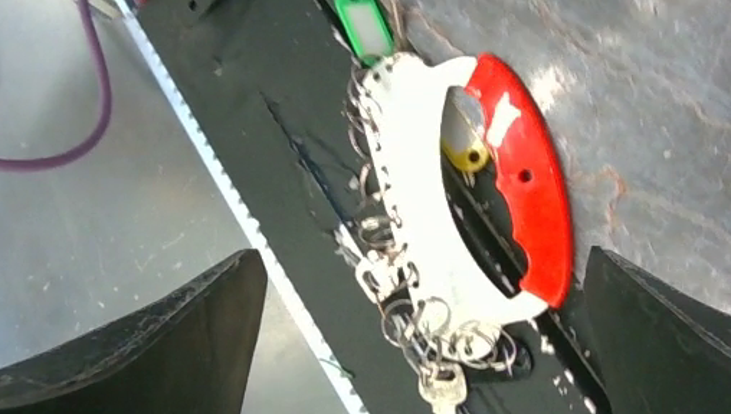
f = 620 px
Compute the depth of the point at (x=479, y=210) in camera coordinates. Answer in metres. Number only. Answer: 0.295
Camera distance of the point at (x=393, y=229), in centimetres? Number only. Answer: 31.1
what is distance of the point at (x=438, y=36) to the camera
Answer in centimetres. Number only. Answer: 29.5
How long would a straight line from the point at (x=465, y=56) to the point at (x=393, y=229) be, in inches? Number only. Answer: 3.6
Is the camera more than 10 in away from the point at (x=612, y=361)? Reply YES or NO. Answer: NO
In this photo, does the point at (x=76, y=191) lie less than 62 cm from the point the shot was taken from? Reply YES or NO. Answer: YES
